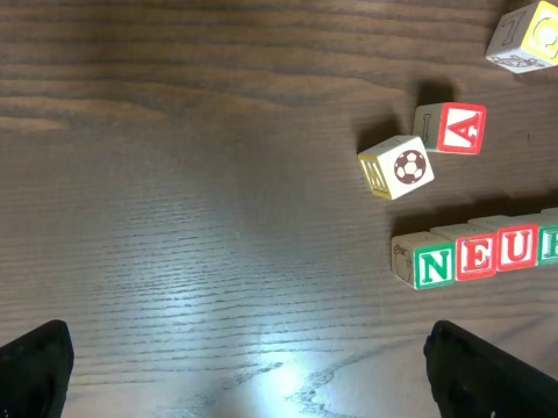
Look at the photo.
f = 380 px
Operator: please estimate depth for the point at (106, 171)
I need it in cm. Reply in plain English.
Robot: The z-distance from the camera to the point at (106, 171) is 23.0 cm.
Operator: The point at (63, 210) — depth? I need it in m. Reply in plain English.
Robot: Relative to the camera, the point at (63, 210) sits at a depth of 0.229 m.
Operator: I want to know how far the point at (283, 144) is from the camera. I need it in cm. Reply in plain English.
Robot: The z-distance from the camera to the point at (283, 144) is 25.1 cm.
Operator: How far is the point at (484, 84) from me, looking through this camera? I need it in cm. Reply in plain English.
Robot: From where the picture was taken, the point at (484, 84) is about 27.4 cm away.
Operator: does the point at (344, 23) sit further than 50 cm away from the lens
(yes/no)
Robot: no
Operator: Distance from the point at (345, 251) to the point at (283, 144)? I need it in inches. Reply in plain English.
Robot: A string stretched from the point at (283, 144) to the point at (345, 251) would measure 3.5 in.
